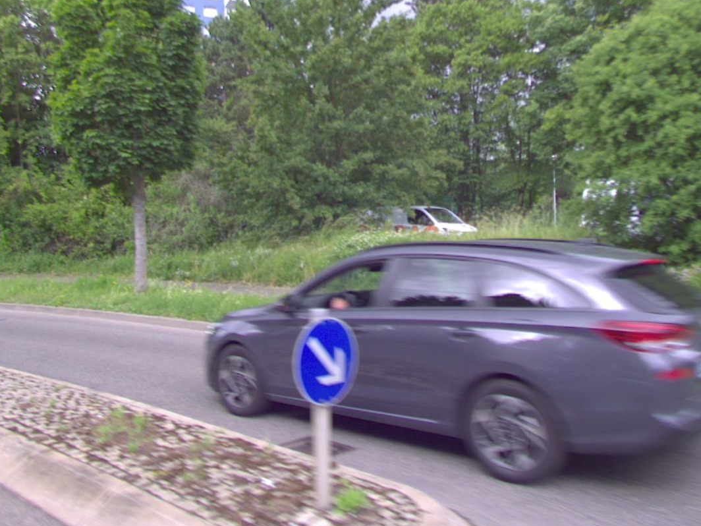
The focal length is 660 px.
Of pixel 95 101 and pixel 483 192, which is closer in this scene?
pixel 95 101

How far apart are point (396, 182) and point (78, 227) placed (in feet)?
40.0

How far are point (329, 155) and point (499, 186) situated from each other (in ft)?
42.8

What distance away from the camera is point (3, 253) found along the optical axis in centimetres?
2580

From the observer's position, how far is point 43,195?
2543 cm

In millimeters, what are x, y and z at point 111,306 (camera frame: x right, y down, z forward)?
(-5075, 875, 14020)

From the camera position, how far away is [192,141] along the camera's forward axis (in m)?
15.5

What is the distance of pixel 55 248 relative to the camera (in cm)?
2548

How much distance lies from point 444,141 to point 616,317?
31882 mm

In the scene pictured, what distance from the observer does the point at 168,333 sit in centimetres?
1106

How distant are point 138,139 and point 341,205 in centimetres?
890

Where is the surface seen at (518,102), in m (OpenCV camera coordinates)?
(7.61, -7.10, 29.60)

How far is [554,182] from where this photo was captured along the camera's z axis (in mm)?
30329

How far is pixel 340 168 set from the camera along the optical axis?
68.4ft

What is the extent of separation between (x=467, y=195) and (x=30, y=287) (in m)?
21.0

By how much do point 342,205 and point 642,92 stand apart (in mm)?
10520

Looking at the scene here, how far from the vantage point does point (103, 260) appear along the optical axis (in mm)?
24300

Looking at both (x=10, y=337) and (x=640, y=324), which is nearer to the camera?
(x=640, y=324)

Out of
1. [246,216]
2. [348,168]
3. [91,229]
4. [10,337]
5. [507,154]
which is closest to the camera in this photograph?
[10,337]

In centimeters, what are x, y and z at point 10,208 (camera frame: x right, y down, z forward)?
(-1380, -217, 2672)

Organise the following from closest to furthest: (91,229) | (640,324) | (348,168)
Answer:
(640,324), (348,168), (91,229)

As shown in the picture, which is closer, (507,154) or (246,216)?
(246,216)

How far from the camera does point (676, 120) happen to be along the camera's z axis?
11.2m
